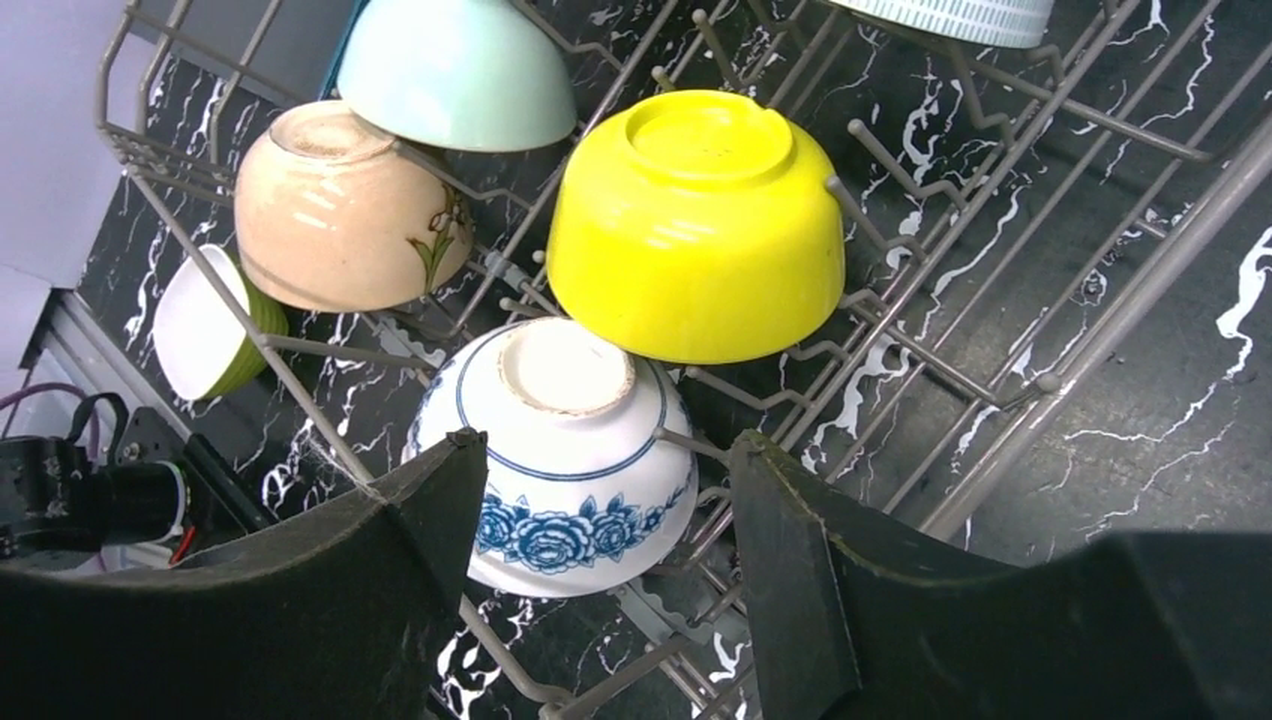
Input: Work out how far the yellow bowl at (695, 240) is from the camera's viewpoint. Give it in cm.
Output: 19.6 cm, roughly.
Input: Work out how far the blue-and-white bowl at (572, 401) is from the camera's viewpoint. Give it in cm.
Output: 21.9 cm, roughly.
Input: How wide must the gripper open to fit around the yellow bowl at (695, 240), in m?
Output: Something like 0.097 m.
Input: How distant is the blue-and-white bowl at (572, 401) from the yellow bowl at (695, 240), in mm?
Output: That's roughly 67 mm.
